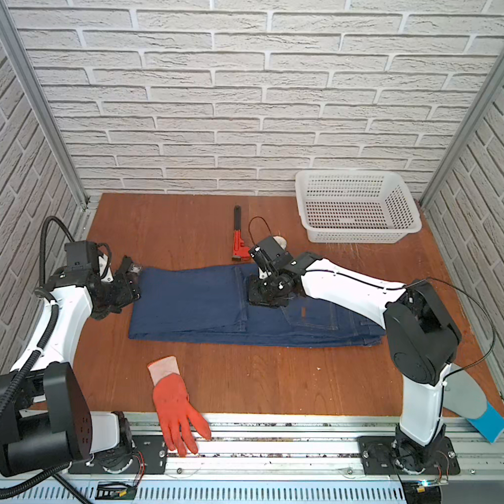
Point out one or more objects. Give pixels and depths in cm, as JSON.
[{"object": "white plastic perforated basket", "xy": [373, 206], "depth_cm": 124.1}, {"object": "red work glove", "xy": [179, 419], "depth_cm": 78.3}]
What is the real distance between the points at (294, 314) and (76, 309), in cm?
58.2
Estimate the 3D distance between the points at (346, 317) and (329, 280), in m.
0.371
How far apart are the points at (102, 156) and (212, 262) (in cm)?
49.3
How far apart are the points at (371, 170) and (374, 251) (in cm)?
27.6
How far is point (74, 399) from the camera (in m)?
0.426
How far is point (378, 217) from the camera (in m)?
1.208
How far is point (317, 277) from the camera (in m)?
0.639
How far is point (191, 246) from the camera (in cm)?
111.9
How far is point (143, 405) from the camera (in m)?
0.820
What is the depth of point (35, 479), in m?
0.434
